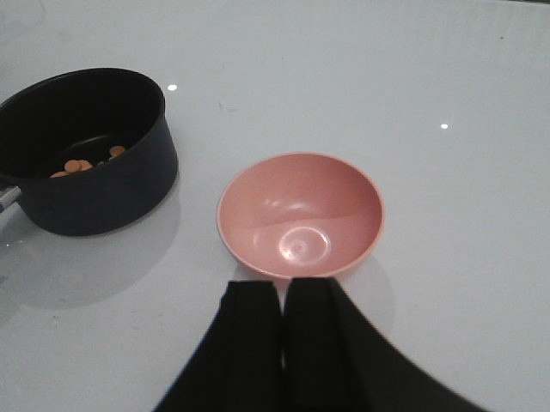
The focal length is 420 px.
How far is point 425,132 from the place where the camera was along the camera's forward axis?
493mm

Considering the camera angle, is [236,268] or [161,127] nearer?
[236,268]

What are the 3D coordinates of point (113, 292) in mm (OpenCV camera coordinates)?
(-146, 85, 375)

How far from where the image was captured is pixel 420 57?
60.7 cm

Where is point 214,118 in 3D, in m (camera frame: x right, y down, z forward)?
(-0.082, -0.101, 0.542)

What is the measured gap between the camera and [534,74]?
0.557 metres

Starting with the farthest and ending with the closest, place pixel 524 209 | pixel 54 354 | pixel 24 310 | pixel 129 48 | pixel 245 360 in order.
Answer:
pixel 129 48
pixel 524 209
pixel 24 310
pixel 54 354
pixel 245 360

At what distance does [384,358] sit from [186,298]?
31.2cm

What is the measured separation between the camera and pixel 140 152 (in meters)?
0.392

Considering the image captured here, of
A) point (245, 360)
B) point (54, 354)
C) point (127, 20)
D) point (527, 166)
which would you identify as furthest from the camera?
point (127, 20)

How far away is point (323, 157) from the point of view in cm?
39.1

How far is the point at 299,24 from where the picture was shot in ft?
2.302

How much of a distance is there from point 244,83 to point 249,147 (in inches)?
5.45

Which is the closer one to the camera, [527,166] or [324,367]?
[324,367]

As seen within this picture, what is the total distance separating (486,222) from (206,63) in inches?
17.71

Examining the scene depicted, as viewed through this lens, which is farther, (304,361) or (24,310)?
(24,310)

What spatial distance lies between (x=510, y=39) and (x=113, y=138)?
22.68 inches

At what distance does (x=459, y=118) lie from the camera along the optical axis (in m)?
0.507

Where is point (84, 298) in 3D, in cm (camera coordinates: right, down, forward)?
(-17.1, 8.9, 37.4)

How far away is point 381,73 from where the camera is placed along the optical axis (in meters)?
0.587

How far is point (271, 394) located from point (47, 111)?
497 millimetres

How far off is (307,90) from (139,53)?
0.291 m

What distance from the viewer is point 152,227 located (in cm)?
42.5
